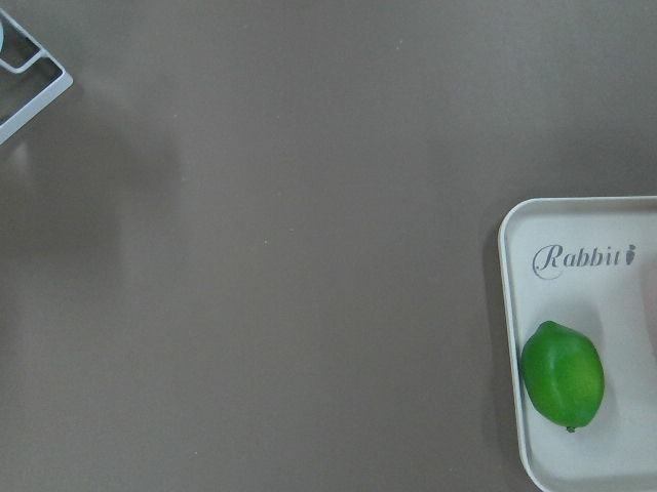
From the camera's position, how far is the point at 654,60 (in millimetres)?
403

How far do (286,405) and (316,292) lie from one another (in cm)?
8.4

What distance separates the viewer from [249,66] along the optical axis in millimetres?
374

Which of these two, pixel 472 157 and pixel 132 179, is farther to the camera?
pixel 472 157

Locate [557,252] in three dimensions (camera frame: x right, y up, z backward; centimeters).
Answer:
(17.9, -0.3, -37.3)

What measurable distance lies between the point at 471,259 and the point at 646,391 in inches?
6.58

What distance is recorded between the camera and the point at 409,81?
383 millimetres

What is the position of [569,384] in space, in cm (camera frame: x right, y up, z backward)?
(15.7, -8.9, -31.1)

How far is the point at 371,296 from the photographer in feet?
1.176

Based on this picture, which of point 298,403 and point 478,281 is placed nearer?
point 298,403

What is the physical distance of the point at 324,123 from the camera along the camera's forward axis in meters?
0.373

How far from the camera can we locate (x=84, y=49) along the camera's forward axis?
0.366 meters

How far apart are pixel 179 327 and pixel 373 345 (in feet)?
0.465

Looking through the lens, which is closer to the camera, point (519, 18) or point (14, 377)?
point (14, 377)

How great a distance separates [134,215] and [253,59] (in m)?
0.151

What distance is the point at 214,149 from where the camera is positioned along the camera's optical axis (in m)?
0.363

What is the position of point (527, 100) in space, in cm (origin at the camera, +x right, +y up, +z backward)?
(16.2, 12.1, -38.9)

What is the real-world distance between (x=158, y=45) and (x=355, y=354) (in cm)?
28.1

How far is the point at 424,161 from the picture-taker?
376 mm

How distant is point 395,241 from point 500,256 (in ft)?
0.262

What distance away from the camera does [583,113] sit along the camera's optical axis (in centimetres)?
39.2
